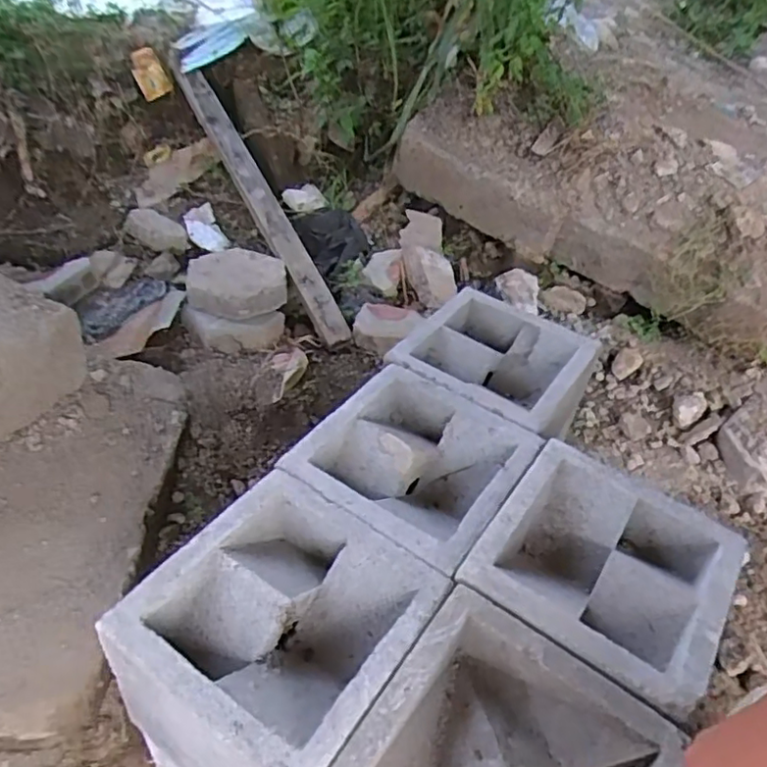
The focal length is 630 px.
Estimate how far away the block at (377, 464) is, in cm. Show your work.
Edge pixels: (335, 409), (497, 512)
Real size ≈ 19.6 cm
Size in the image = √((497 − 335)² + (512 − 409)²) = 192 px
Depth = focal length × real size ÷ size in the image = 630 × 19.6 ÷ 192 = 64.3 cm
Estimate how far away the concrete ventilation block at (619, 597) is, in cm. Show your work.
Edge pixels: (477, 539), (708, 687)
Real size ≈ 24.5 cm
Size in the image = √((708 − 477)² + (687 − 539)²) = 274 px
Depth = focal length × real size ÷ size in the image = 630 × 24.5 ÷ 274 = 56.3 cm
